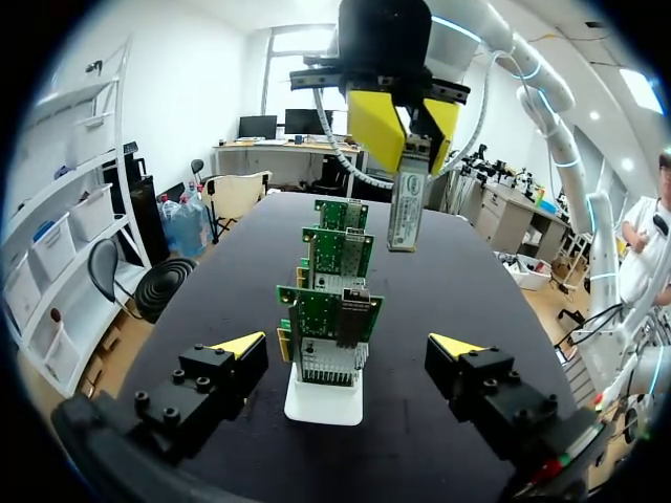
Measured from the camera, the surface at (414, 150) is 83 millimeters away.
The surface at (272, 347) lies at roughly 247 millimeters from the camera.
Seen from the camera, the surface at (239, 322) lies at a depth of 269 millimeters.
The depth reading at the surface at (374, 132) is 84 millimeters.
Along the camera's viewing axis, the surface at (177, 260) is 691 millimeters out.
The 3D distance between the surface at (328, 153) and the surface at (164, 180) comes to 1787 millimeters.
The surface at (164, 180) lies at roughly 1562 millimeters from the camera.
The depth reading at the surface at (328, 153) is 2165 millimeters.
